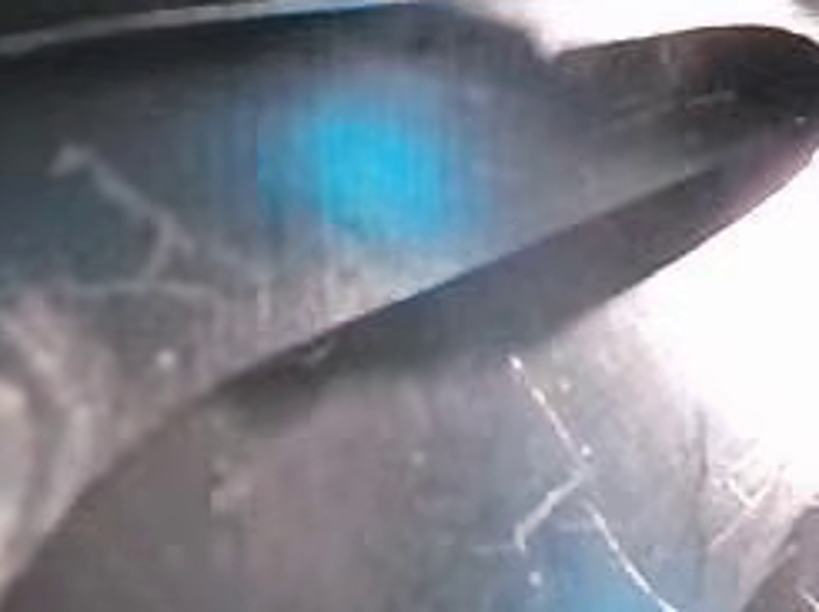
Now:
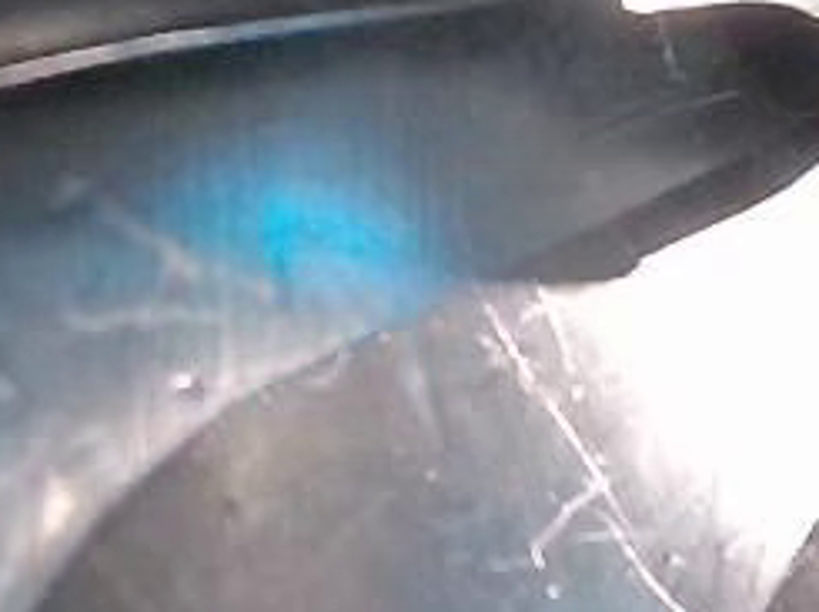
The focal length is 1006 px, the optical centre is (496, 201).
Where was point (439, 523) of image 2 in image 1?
moved
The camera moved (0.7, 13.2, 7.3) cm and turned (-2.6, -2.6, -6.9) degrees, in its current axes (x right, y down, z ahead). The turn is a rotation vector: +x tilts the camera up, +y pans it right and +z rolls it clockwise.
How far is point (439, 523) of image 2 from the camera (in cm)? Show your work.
Match in image 1: it moved, so can't triangulate
Depth by eye: about 9.0 cm
